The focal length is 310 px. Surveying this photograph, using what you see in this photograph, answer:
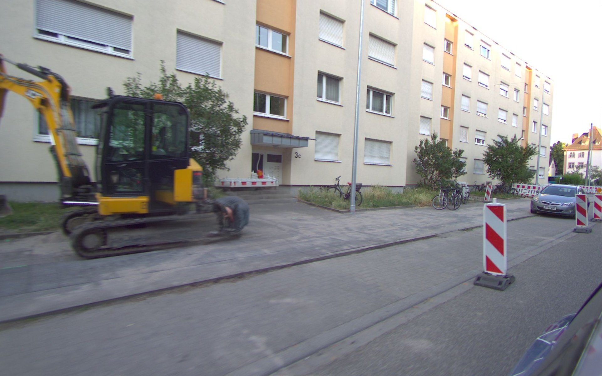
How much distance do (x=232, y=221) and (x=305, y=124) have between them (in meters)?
8.53

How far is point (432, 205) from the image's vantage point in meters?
15.8

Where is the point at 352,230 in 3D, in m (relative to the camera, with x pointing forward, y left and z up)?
(8.13, -1.46, -1.17)

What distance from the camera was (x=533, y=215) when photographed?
1413 cm

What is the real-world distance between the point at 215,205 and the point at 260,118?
8.10 metres

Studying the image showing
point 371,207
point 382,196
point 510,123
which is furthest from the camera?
point 510,123

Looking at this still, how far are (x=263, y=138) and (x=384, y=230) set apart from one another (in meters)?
5.87

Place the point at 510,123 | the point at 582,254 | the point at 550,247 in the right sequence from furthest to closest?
the point at 510,123, the point at 550,247, the point at 582,254

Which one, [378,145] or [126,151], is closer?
[126,151]

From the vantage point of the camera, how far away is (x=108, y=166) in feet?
16.5

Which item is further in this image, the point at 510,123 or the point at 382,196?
the point at 510,123

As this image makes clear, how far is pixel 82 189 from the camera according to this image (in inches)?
216

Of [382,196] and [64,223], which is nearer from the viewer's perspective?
[64,223]

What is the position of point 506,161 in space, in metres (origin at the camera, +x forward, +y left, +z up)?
(25.83, -17.42, 1.81)

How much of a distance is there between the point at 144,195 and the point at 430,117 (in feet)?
80.7

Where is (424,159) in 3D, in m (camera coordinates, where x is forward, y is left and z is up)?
(22.39, -9.18, 1.73)

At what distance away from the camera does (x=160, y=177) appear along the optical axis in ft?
18.1

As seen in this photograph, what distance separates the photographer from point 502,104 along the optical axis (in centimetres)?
3288

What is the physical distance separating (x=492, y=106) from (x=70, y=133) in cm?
3590

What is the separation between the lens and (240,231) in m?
6.23

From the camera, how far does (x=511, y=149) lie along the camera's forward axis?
85.8ft

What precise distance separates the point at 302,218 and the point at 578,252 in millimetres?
6729

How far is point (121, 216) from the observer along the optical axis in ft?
18.2
